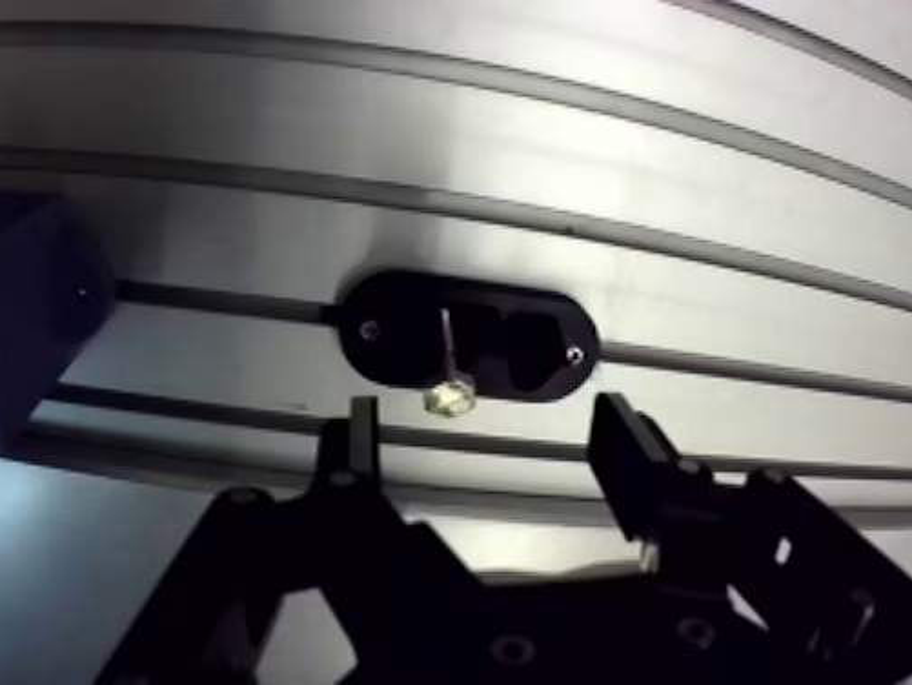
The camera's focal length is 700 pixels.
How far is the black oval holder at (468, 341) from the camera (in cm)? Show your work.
Physical size ≈ 10.7 cm
Edges: (332, 320), (600, 354)
Size in pixels = sqrt((600 - 332)^2 + (354 - 320)^2) = 270 px
Distance = focal length * physical size / size in pixels = 700 * 10.7 / 270 = 27.7 cm
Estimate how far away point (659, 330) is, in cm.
27.7
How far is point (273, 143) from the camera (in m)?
0.245
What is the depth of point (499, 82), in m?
0.243
